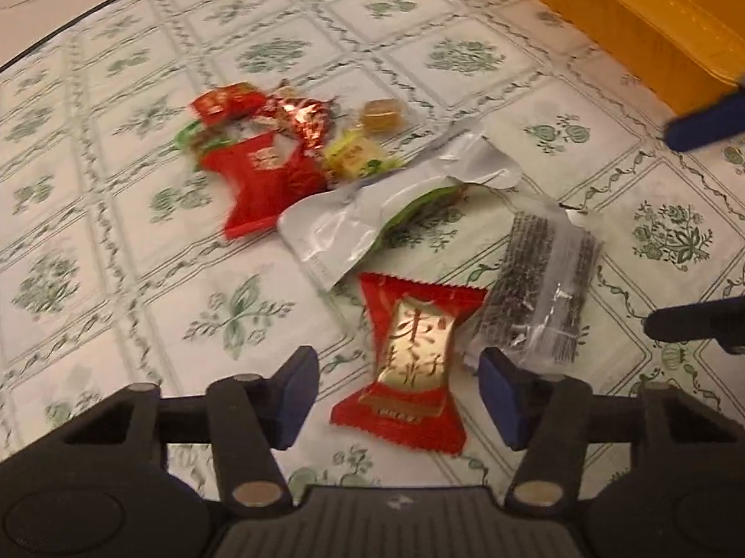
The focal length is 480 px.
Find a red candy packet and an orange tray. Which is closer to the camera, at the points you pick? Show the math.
Red candy packet: pixel (409, 406), depth ~ 17.0 cm
Orange tray: pixel (670, 3), depth ~ 35.7 cm
Comparison: 17.0 < 35.7
Closer: red candy packet
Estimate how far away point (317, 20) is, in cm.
34.6
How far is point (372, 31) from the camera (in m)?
0.332
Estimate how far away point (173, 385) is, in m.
0.198
